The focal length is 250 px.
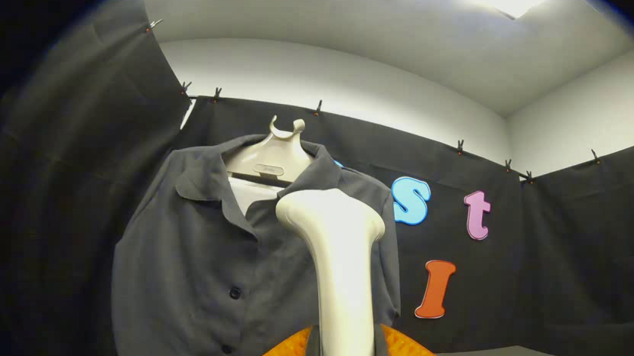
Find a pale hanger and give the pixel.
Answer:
(269, 157)

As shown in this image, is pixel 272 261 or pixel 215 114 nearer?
pixel 272 261

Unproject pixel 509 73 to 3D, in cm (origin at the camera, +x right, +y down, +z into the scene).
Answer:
(189.3, -142.3, 182.3)

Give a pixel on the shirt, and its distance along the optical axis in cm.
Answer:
[212, 276], 30.9 cm

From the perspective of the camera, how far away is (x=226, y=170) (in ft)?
1.341

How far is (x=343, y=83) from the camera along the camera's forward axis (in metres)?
2.187

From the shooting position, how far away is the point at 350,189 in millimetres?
413

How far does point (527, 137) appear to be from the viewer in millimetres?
1944

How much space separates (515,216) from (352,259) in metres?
1.538

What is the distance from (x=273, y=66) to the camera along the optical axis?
220.0 centimetres

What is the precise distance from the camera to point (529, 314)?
2.560 feet

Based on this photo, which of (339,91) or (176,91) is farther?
(339,91)

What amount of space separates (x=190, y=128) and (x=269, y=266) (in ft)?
4.235

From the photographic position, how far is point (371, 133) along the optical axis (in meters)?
1.318

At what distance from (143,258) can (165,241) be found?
0.050 meters

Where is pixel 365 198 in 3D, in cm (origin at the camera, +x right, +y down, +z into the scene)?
(7.9, 3.7, 40.6)

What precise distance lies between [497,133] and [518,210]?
1.560 meters

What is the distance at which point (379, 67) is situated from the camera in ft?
7.797

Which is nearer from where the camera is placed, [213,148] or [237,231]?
[237,231]

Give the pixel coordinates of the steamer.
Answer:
(342, 306)
